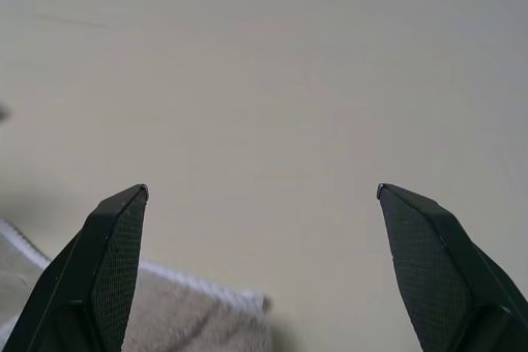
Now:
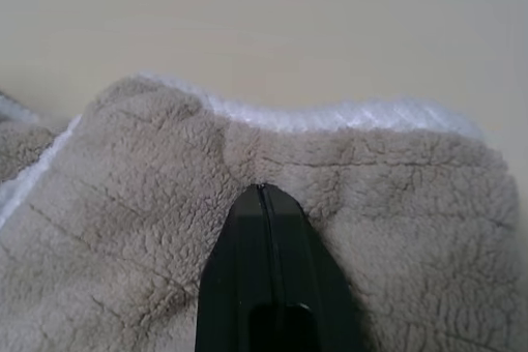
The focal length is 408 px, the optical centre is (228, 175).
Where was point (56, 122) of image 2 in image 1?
hidden
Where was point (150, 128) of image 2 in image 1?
hidden
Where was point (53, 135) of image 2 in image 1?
hidden
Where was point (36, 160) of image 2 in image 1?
hidden
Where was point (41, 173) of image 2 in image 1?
hidden
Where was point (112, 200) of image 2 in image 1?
hidden
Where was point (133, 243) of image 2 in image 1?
out of view
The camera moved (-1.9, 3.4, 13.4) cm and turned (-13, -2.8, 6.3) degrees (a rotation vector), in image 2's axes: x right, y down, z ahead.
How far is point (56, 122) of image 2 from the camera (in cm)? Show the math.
In image 1: hidden, so can't triangulate
Depth: about 16.5 cm
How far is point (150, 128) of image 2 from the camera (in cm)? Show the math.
In image 1: hidden, so can't triangulate
Depth: about 13.5 cm
